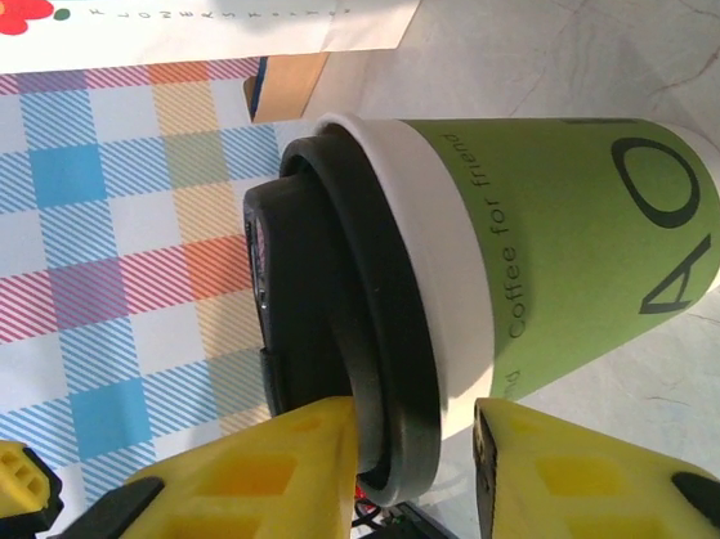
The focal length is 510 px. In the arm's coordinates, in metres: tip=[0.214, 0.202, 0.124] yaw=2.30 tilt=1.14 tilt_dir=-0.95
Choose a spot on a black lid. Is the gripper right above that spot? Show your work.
Black lid: pixel (341, 314)
Going straight down, the gripper lands at: (414, 422)
Error right in the image ≈ -0.009 m
Error up in the image ≈ 0.020 m
Image right, in the arm's axes = (cos(yaw), sin(yaw)) = (cos(2.30), sin(2.30)) = (-0.666, 0.746)
Image up, in the arm's axes = (-sin(yaw), cos(yaw)) = (-0.746, -0.666)
Move = error right × image right + error up × image up = -0.009 × (-0.666, 0.746) + 0.020 × (-0.746, -0.666) = (-0.009, -0.020) m
New position = tip + move = (0.214, 0.202) + (-0.009, -0.020) = (0.205, 0.182) m
Length of the move = √((-0.009)² + (-0.020)²) = 0.022 m
Lined up (within 0.02 m)? 0.022 ≥ 0.02, so no
